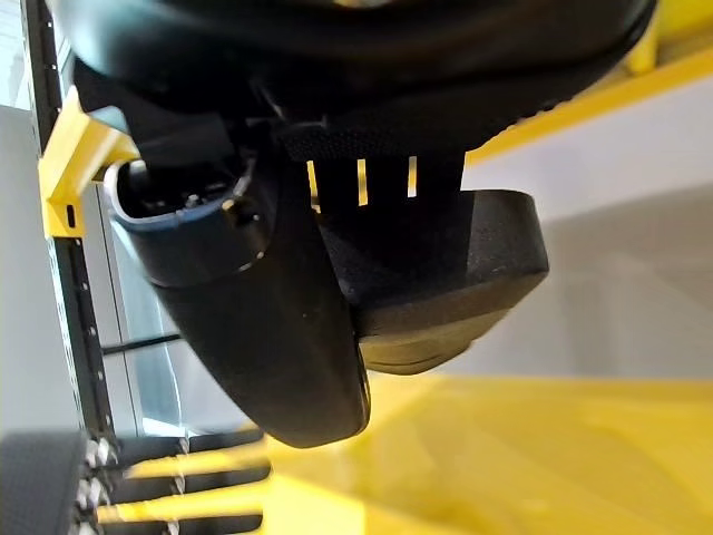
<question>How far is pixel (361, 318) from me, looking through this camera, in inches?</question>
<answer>Approx. 3.3 inches</answer>
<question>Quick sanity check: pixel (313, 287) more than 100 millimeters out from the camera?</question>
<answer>No</answer>
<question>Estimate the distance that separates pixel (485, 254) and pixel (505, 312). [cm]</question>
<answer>Approx. 2.3 centimeters</answer>
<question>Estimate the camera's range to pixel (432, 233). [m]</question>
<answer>Approx. 0.088 meters</answer>
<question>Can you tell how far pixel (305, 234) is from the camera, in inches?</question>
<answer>Approx. 2.5 inches</answer>
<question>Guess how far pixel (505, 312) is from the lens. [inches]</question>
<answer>Approx. 3.9 inches</answer>
